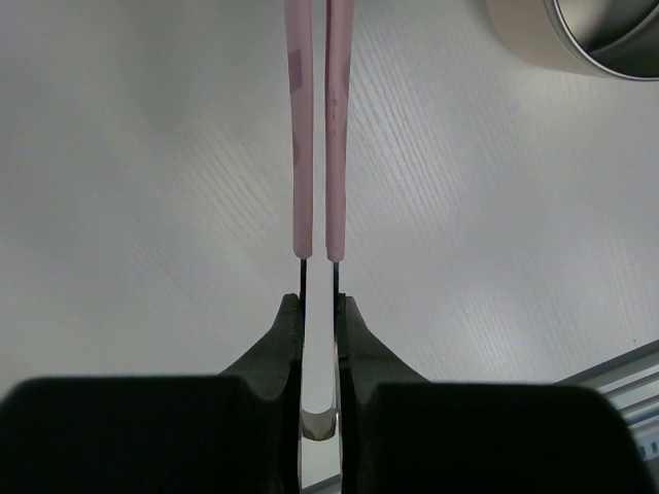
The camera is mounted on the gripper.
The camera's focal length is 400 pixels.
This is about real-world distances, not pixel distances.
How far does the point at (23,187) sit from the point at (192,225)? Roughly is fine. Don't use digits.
nine centimetres

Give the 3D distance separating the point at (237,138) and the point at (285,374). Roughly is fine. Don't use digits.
seventeen centimetres

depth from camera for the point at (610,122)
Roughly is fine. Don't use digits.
twenty-three centimetres

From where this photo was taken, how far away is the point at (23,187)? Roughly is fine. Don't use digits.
twenty-two centimetres

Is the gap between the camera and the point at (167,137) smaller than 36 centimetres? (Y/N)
Y

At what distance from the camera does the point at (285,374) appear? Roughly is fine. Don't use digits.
eight centimetres

